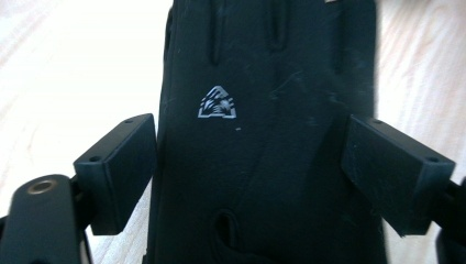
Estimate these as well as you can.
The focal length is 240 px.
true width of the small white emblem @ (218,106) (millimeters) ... 16
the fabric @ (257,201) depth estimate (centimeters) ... 10.6
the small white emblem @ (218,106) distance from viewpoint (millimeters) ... 123
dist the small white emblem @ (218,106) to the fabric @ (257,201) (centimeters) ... 5.1
